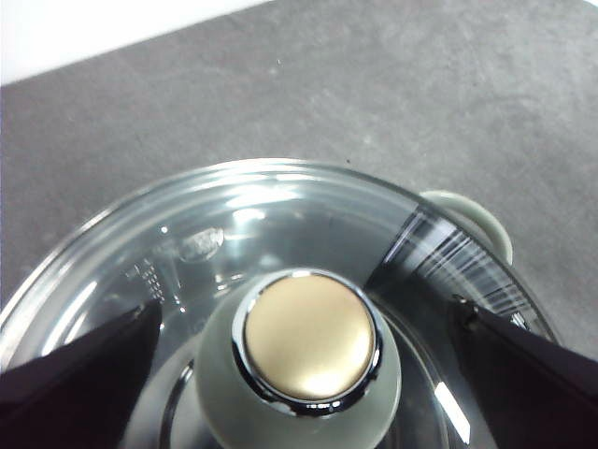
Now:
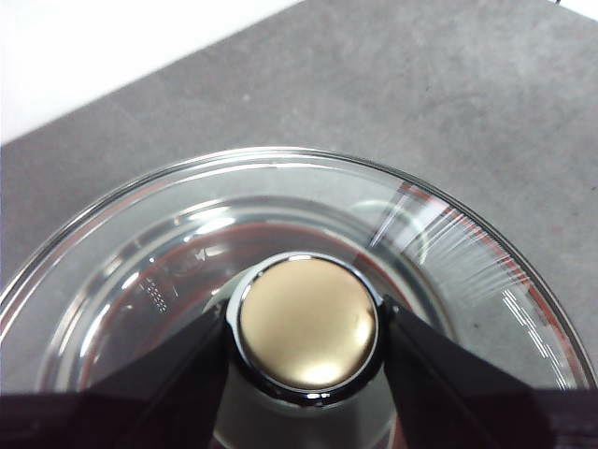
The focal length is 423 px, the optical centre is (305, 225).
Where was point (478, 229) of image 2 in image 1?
moved
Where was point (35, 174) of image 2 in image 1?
[21, 128]
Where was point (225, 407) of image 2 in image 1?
moved
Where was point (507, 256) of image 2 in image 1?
moved
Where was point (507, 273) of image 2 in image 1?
moved
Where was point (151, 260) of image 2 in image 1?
[170, 230]
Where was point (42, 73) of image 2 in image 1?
[43, 13]
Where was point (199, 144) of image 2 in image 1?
[216, 115]
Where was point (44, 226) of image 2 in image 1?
[23, 189]
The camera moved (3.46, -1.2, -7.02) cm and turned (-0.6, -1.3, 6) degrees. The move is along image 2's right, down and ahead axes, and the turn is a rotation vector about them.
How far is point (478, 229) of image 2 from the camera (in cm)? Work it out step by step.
In image 1: it moved, so can't triangulate
Estimated depth ≈ 19.7 cm
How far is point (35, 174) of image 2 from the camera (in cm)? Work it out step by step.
In image 1: (21, 128)
Lens distortion: small
Without the rotation = (21, 128) rotated by (0.6, 1.3, -6) degrees = (25, 154)
Shift in y = 154 − 174 = -20 px
Pixels from centre = 154 − 225 = -71 px
Depth = (focal length × move down − pixels from centre × move ahead) ÷ shift = (423 × (-1.2) − (-71) × (-7.02)) ÷ (-20) = (-507.6 − 498.42) ÷ (-20) = -1006.02 ÷ (-20) = 50.3 cm
